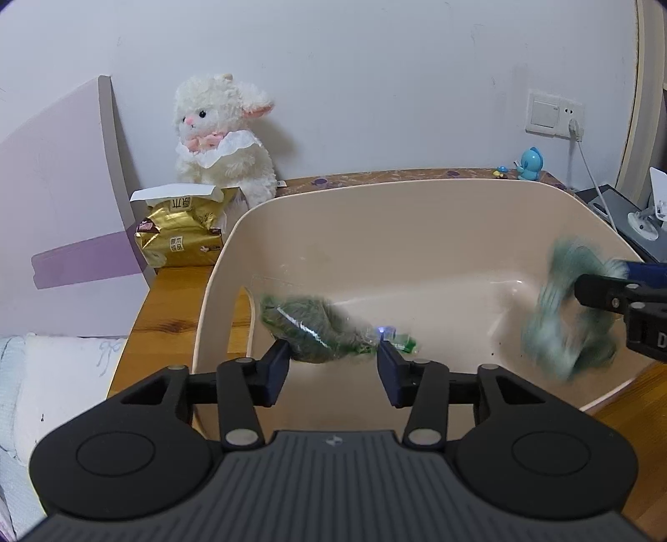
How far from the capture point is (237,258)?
206 mm

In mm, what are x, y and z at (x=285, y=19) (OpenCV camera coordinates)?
(-77, -394, 363)

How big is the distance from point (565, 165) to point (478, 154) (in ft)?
0.842

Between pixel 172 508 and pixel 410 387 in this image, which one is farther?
pixel 410 387

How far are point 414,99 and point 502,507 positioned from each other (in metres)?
0.560

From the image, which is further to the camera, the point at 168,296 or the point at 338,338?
the point at 168,296

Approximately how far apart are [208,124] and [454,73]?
41.4cm

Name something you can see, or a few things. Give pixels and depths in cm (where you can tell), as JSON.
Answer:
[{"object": "purple board", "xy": [62, 208]}, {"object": "white plush lamb", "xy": [225, 133], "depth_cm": 38.6}, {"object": "gold tissue pack", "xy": [179, 233], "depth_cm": 35.2}, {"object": "beige plastic basin", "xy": [375, 187], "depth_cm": 24.0}]

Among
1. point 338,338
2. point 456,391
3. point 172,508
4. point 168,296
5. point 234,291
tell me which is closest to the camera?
point 172,508

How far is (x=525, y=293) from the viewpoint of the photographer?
0.287 m

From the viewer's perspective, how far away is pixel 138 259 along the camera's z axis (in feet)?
1.645

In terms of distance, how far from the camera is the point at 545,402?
65 mm

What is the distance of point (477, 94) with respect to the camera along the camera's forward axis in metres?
0.459

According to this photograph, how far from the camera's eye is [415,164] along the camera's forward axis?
0.549m

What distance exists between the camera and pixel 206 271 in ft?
1.207

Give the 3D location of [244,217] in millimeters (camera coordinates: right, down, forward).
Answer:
(-65, -40, 218)

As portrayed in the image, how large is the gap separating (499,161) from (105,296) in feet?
2.859

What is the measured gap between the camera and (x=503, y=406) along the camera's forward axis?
0.219 ft
